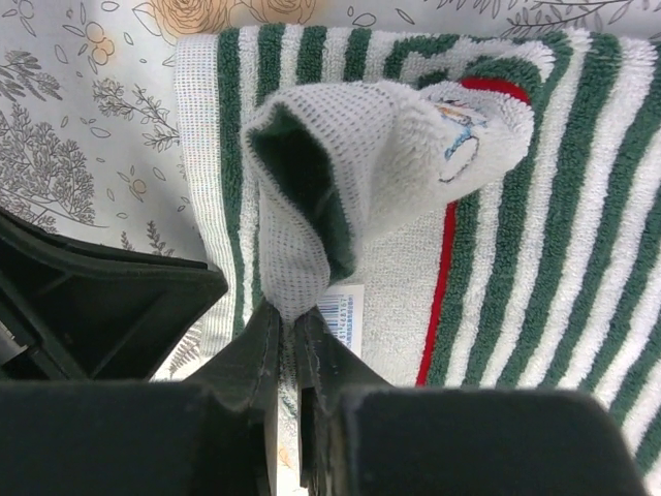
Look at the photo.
Q: Range to the point at column 20, row 352? (in cm)
A: ~13.6 centimetres
Q: Report the depth value at the point at column 138, row 287. (in cm)
A: ~17.1 centimetres
Q: When you look at this photo, can you tell me which of the two, the point at column 472, row 320 or the point at column 147, row 225, is positioned farther away from the camera that took it?
A: The point at column 147, row 225
Q: What's the distance from my viewpoint to the point at column 33, row 91? (in cm)
A: ~21.3 centimetres
Q: I'd like the distance from the camera to the point at column 157, row 68. (in cm)
A: ~19.7 centimetres
Q: please estimate depth for the point at column 139, row 328
(in cm)
A: ~17.8 centimetres
Q: Kindly provide the distance between the point at column 157, row 68 and the point at column 20, row 352. (in cm)
A: ~13.2 centimetres
